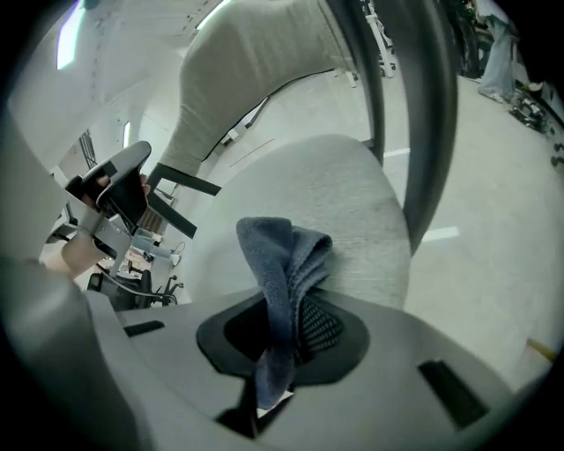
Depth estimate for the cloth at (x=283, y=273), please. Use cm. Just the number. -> 8.9
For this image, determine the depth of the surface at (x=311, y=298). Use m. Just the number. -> 0.080
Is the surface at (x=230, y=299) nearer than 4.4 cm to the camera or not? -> no
